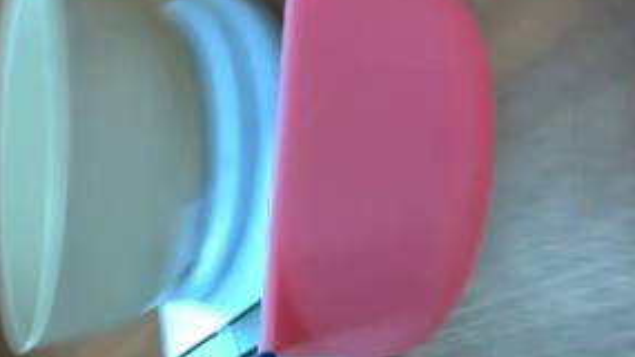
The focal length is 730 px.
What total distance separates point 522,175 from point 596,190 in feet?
0.079

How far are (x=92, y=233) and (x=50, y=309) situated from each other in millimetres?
34

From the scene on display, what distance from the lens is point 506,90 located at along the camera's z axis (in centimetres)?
20.7

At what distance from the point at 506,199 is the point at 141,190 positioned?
0.128 m

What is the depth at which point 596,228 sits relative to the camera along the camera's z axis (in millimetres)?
180

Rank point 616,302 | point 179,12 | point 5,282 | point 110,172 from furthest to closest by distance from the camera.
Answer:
point 5,282, point 179,12, point 110,172, point 616,302

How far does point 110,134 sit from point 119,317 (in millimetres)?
83

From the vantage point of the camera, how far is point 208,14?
31.2cm

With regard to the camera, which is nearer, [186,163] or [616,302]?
[616,302]

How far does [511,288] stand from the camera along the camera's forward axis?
0.203m

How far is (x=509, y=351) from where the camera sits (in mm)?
203

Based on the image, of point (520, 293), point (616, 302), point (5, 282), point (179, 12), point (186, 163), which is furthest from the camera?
point (5, 282)

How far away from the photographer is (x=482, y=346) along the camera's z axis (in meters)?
0.212

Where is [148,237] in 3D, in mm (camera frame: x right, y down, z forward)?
(-63, 22, 266)

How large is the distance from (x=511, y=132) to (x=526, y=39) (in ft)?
0.084

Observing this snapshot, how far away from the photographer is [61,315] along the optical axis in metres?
0.261

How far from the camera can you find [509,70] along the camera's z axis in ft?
0.676

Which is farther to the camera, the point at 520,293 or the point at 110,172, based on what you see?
the point at 110,172

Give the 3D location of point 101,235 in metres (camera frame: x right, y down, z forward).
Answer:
(-0.077, 0.020, 0.251)

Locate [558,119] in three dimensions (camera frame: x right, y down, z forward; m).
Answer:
(0.062, -0.015, 0.191)

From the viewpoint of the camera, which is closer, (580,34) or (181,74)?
(580,34)

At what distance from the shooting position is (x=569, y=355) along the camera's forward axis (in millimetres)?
185

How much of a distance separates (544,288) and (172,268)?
150mm
